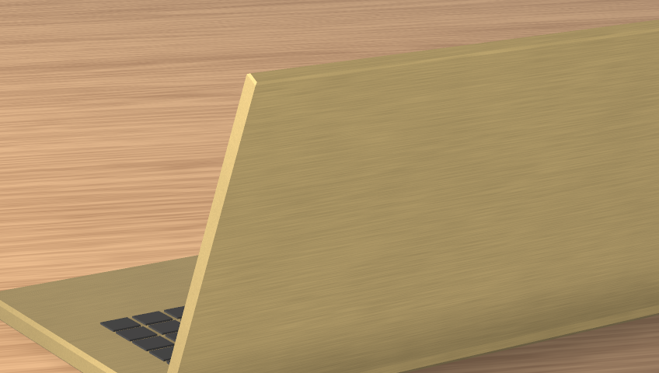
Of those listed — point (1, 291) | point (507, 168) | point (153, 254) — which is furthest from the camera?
point (153, 254)

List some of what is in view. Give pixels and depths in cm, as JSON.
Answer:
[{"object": "laptop", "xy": [399, 218], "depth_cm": 94.5}]

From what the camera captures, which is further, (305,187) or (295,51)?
(295,51)

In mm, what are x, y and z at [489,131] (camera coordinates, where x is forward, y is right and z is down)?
(935, 73, -25)

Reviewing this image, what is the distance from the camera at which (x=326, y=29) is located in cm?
202.6

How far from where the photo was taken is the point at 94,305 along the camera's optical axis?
110.9 centimetres

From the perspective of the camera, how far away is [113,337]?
105.5 cm

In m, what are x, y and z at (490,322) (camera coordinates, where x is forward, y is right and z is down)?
(1.041, 0.083, 0.070)

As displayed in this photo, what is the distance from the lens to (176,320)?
3.548 ft

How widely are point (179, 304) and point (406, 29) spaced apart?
37.21 inches

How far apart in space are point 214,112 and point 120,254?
41.5 centimetres

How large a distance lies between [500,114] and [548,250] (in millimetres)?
117

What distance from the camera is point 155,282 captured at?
3.772 ft

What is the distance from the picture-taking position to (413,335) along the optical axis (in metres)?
1.014

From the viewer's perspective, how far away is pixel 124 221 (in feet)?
4.345

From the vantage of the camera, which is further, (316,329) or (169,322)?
(169,322)

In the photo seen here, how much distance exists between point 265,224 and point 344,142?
0.051 m

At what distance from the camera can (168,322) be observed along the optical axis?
107.4 centimetres
